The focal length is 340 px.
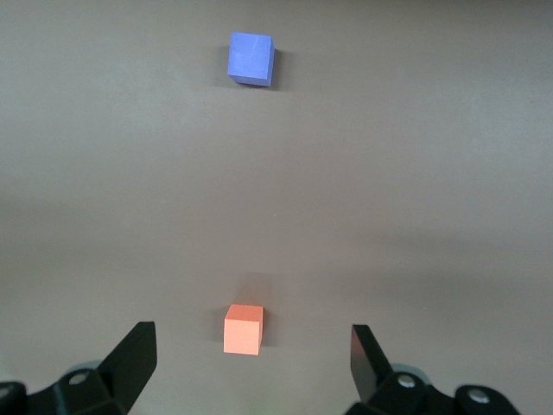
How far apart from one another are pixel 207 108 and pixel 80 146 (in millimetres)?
239

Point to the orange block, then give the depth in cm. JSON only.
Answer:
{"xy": [243, 328], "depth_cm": 57.3}

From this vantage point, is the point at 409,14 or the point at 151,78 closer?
the point at 409,14

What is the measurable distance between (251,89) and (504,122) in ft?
1.36

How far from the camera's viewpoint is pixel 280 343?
25.07 inches

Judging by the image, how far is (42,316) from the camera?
0.65 meters

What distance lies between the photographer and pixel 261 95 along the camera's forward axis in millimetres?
553

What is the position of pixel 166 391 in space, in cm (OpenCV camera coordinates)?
(-22.7, 36.9, 67.1)

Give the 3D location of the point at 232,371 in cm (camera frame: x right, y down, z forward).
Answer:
(-9.0, 31.9, 65.4)

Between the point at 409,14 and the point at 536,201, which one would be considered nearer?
the point at 409,14

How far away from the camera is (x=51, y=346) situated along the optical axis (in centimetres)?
66.6

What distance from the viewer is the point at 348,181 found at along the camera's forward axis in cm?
57.2

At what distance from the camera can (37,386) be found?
2.247 feet

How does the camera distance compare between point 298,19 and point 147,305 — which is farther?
point 147,305

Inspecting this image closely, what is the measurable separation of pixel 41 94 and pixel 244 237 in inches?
16.96

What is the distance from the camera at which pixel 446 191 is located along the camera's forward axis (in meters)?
0.57

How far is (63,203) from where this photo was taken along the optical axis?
1.993 ft

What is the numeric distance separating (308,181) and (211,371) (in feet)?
1.38
